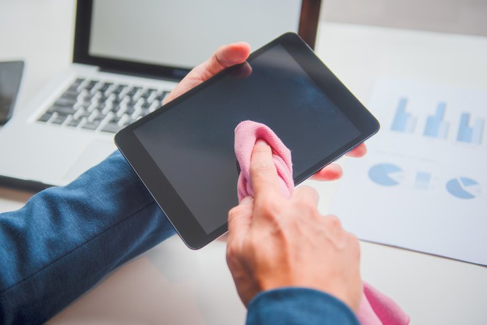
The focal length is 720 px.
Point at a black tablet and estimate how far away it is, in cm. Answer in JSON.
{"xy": [211, 122], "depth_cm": 62.2}
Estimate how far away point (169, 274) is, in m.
0.61
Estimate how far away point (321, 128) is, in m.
0.62
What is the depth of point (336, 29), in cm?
88.9
